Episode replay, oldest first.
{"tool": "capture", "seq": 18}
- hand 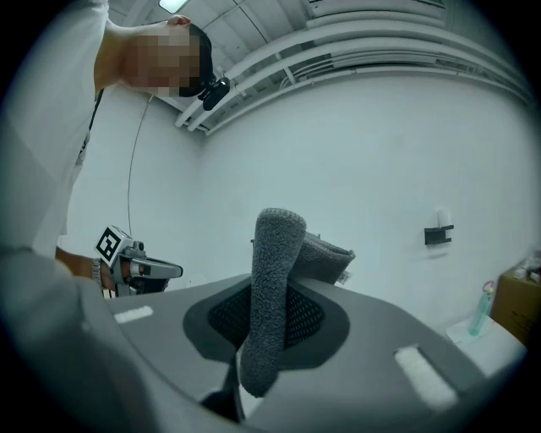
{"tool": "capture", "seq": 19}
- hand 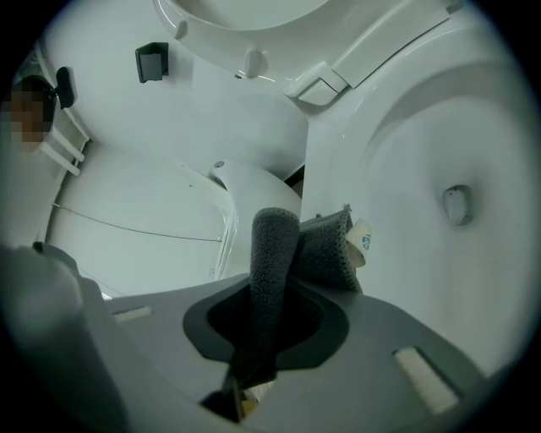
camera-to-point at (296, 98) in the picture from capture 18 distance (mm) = 1013
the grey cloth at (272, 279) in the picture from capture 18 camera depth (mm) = 84
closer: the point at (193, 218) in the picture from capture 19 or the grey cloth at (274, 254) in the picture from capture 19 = grey cloth at (274, 254) in the picture from capture 19
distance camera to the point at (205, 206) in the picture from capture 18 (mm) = 1448
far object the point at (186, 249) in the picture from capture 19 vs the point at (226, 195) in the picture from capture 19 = point at (186, 249) in the picture from capture 19
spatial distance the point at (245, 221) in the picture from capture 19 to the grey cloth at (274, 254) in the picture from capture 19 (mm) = 447
